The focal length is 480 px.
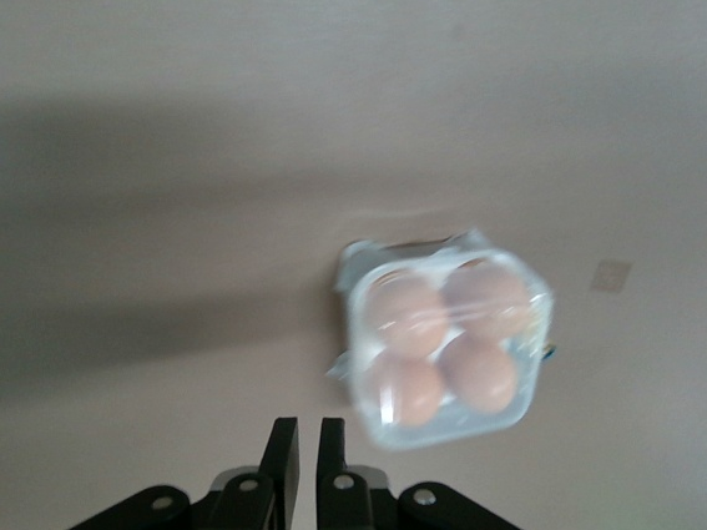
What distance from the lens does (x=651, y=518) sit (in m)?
0.474

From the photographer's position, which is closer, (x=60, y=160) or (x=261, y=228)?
(x=60, y=160)

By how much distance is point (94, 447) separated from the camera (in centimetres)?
27.4

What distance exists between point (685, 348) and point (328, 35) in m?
0.369

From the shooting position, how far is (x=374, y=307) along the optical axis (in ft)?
0.802

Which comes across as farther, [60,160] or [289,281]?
[289,281]

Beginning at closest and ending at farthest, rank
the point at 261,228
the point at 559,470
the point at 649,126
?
the point at 261,228 → the point at 649,126 → the point at 559,470

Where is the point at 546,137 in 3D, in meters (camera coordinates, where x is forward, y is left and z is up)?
(0.285, -0.113, 0.075)

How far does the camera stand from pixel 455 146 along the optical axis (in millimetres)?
270

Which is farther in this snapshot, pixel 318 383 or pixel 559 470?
pixel 559 470

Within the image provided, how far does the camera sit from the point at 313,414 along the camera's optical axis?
1.018 ft

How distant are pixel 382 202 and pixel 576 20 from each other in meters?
0.145

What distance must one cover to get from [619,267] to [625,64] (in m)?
0.134

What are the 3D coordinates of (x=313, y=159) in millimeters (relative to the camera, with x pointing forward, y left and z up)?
(250, 21, 55)

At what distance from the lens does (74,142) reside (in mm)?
215

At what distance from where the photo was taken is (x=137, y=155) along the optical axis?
0.225 meters

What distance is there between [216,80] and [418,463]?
0.289 metres

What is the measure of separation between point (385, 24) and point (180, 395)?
23.0 centimetres

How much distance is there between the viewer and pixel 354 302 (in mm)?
251

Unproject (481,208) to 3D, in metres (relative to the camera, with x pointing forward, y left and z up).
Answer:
(0.290, -0.077, 0.033)

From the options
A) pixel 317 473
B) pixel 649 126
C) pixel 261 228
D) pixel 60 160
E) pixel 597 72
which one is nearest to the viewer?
pixel 317 473

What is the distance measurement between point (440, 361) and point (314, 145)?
0.138 meters

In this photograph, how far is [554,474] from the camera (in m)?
0.405
